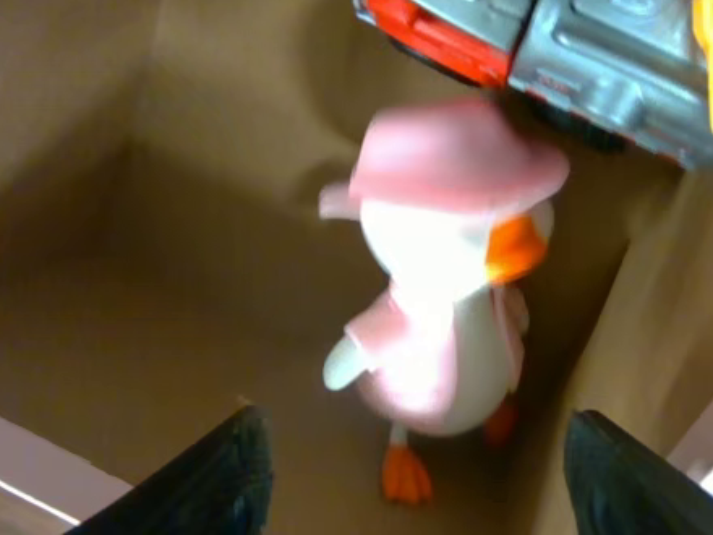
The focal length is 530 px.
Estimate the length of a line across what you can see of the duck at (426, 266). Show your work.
Real size ≈ 12.0 cm
Edges: (380, 484), (462, 100)
Apparent size = sqrt((462 - 380)^2 + (484 - 100)^2) = 393 px
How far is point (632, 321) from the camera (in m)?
0.145
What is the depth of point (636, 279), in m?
0.158
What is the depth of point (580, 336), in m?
0.184
